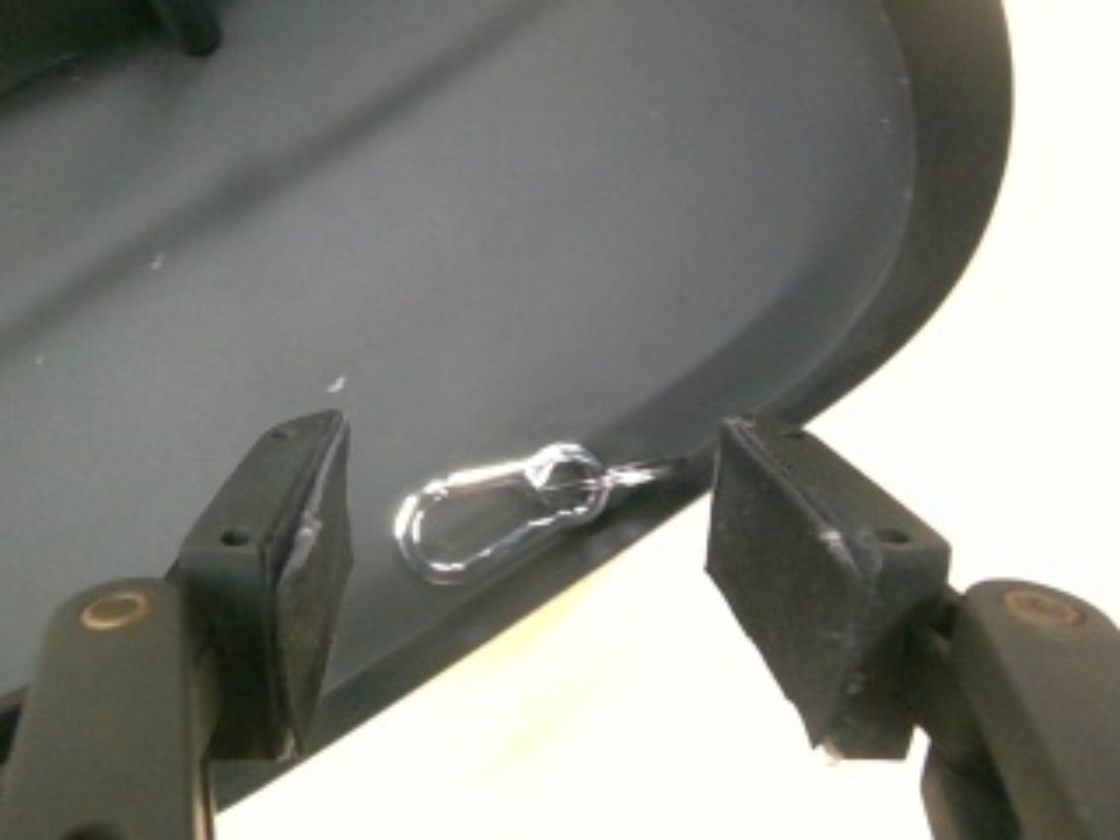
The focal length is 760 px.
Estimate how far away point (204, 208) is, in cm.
17.1
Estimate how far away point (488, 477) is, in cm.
17.2
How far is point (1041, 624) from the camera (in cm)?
6.4
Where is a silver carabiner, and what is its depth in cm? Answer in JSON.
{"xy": [565, 477], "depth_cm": 17.3}
